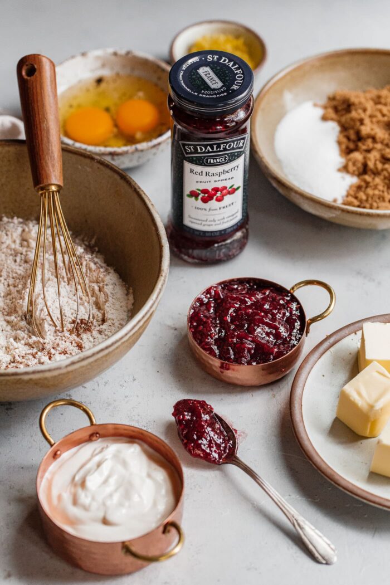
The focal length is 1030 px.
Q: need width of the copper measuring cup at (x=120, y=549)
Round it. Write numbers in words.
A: eight centimetres
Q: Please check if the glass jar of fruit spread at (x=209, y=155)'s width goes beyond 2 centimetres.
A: yes
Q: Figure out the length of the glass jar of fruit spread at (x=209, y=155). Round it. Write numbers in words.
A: fourteen centimetres
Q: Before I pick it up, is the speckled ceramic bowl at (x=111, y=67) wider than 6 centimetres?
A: yes
